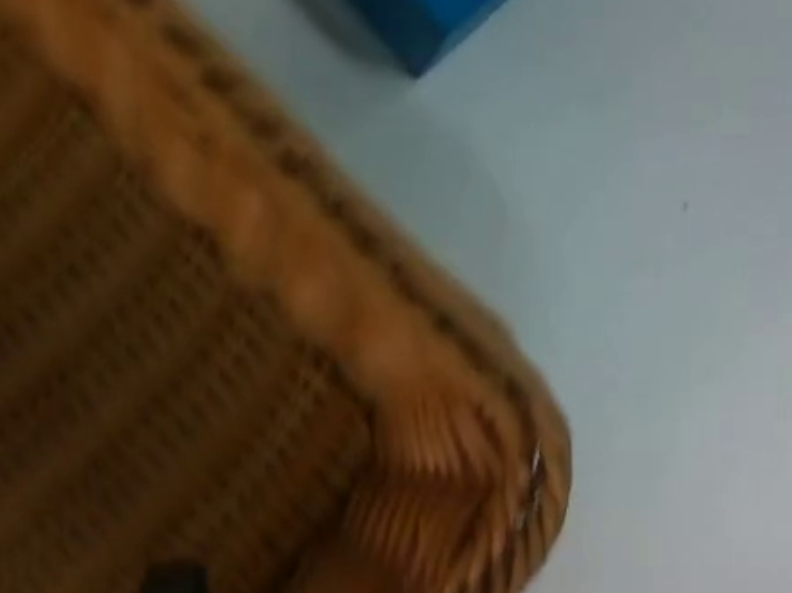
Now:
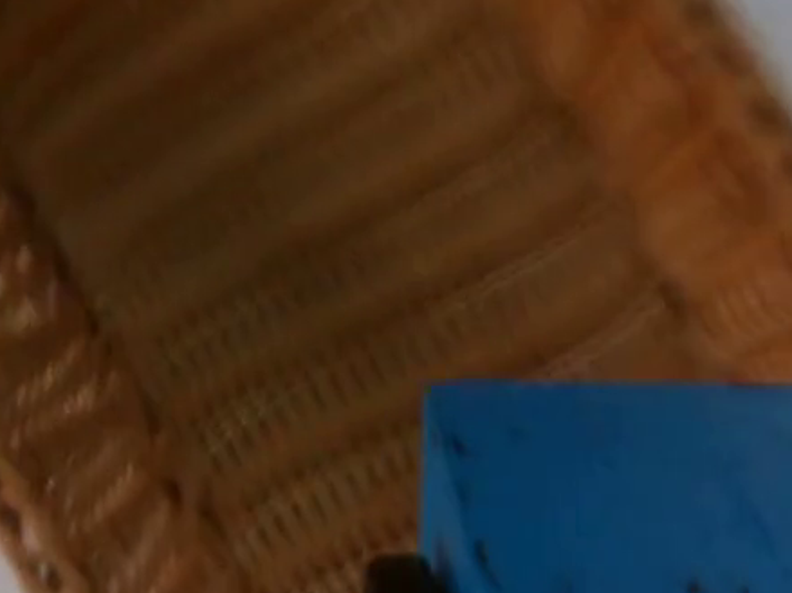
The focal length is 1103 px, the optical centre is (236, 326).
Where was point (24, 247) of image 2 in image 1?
out of view
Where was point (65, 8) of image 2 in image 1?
out of view
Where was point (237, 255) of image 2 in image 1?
out of view
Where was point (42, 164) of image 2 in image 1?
out of view
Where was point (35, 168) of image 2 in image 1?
out of view
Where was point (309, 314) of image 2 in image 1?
out of view
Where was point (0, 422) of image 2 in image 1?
out of view
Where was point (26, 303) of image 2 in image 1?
out of view
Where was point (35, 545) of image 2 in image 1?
out of view
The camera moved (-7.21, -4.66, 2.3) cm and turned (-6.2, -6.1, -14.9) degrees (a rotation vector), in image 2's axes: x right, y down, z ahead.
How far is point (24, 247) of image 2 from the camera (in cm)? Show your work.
In image 1: out of view, so can't triangulate
Depth by eye: about 28.0 cm
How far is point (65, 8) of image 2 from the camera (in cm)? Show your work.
In image 1: out of view, so can't triangulate
Depth by eye: about 28.0 cm
